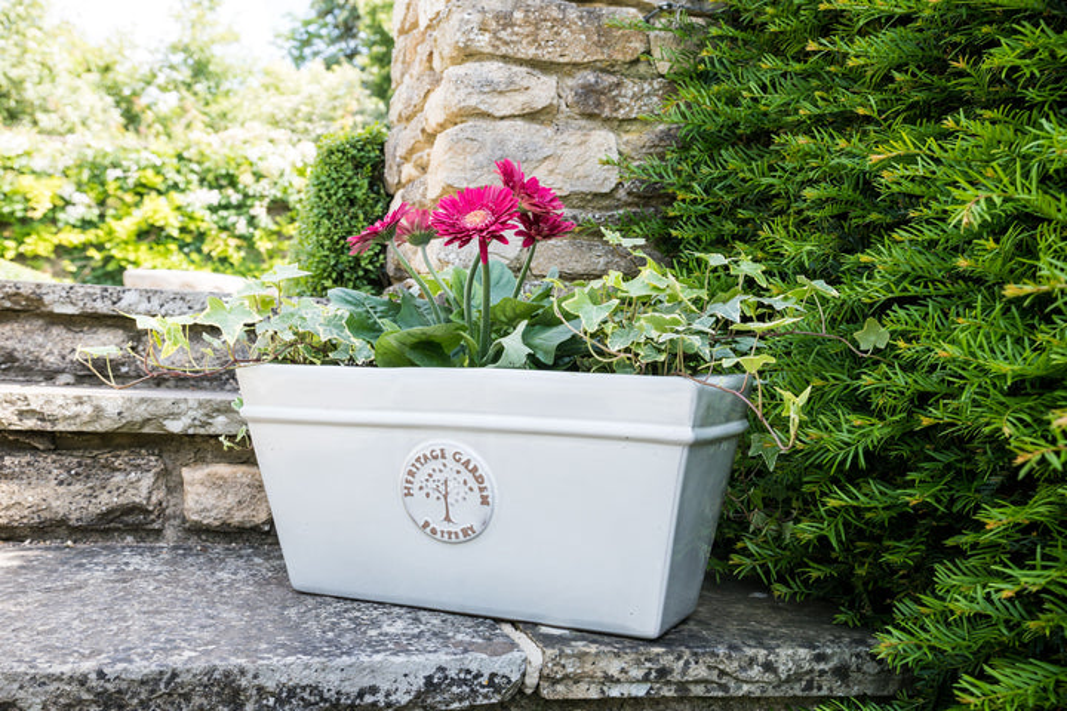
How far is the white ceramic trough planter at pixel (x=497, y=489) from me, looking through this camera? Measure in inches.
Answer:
37.4 in.
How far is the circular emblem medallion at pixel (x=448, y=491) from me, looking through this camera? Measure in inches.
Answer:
38.0 in.
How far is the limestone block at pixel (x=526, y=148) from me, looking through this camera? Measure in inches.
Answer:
56.0 in.
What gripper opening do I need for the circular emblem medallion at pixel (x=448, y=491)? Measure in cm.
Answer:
8.7 cm.
